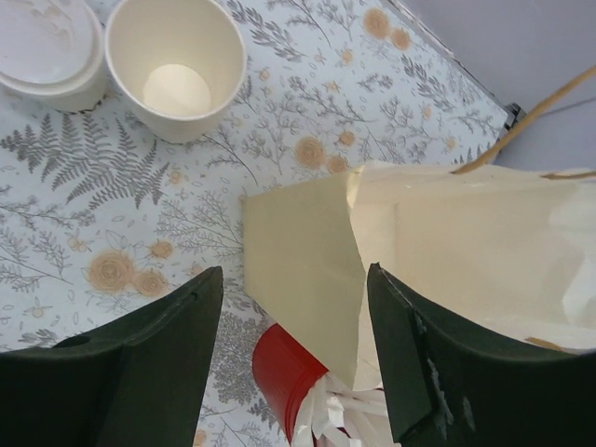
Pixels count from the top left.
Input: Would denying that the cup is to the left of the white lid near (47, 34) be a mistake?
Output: No
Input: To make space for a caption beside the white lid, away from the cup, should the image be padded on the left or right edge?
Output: Left
